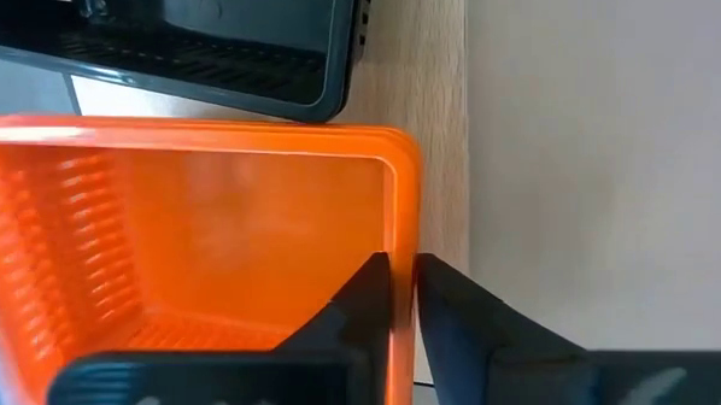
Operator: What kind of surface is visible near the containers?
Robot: There is a light brown wood-grain surface, with a plain pale grey area next to it.
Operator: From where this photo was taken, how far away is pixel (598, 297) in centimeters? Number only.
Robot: 19.4
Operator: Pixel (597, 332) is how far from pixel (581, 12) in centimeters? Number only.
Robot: 15.6
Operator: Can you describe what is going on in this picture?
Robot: A gripper with dark fingers is at the bottom of the view, with its two fingertips on either side of the rim of an orange plastic basket. A black plastic container sits near the top left. Part of a wood-grain surface shows beside them, with a plain pale area on the right.
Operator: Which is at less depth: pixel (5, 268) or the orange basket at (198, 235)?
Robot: pixel (5, 268)
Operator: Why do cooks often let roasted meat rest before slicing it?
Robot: Resting helps the meat hold on to more of its juices when it is cut.
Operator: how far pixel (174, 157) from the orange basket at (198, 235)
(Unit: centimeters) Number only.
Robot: 3.6
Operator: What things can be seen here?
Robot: An orange plastic basket, a black plastic container, a wood-grain surface and the dark fingers of a gripper.
